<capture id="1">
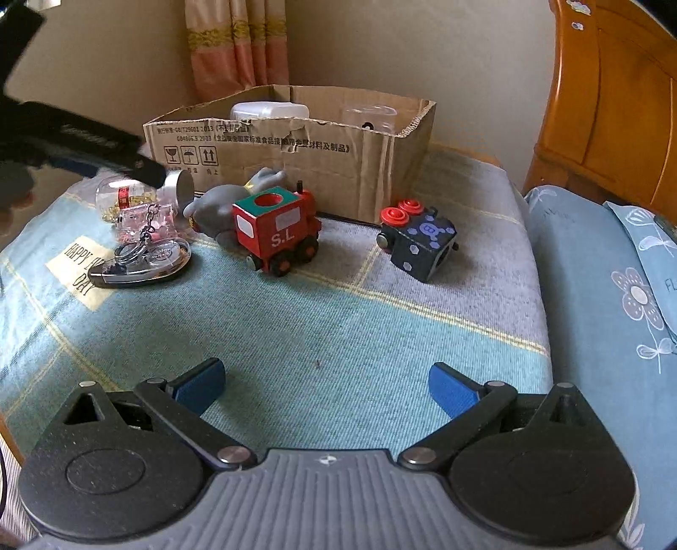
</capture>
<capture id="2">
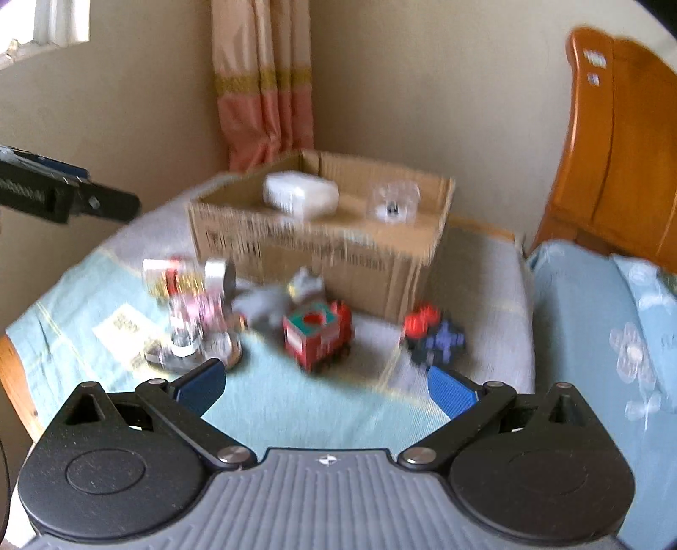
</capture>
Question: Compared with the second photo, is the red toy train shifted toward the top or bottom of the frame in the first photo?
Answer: top

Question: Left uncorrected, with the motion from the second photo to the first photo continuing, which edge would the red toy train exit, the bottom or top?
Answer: top

